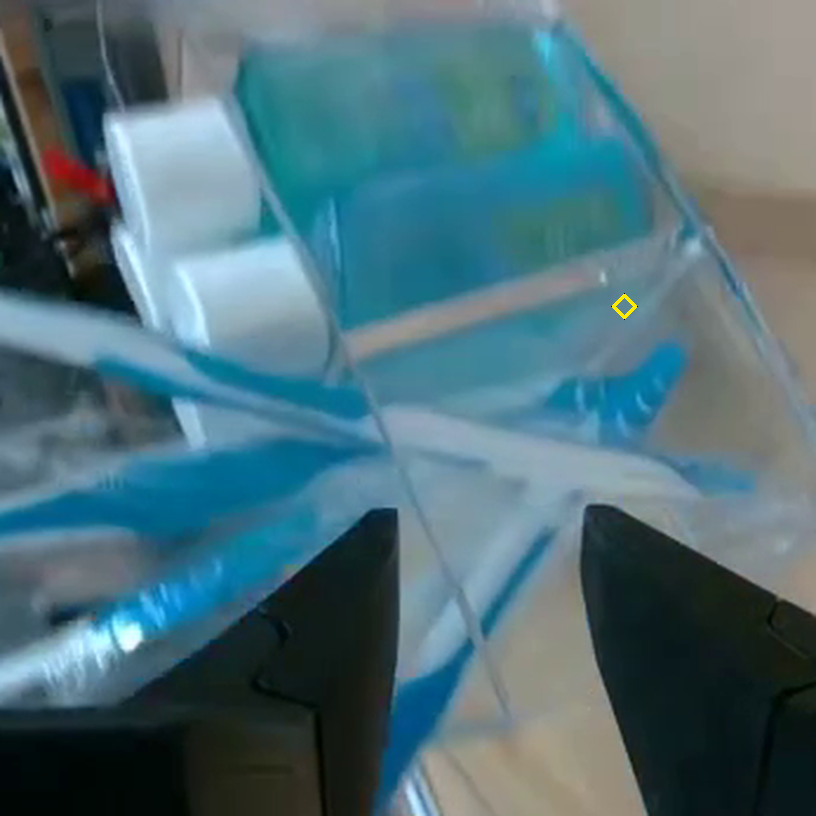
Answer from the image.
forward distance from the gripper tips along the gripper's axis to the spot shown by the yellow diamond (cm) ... 6.0
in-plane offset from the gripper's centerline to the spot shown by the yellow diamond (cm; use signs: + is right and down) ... (2.9, -2.2)
